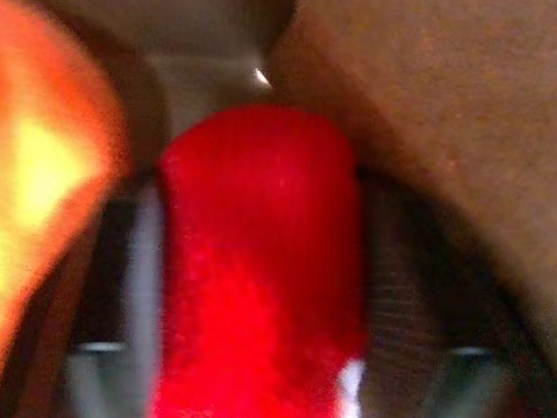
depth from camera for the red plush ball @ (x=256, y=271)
It's roughly 3.2in from the lens.
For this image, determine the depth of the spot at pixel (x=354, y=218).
About 3.4in from the camera.
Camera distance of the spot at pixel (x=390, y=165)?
Depth: 3.6in.
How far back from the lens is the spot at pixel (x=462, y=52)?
That's 3.0in.
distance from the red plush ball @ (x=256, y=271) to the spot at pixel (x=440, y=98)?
Straight line: 1.5in.
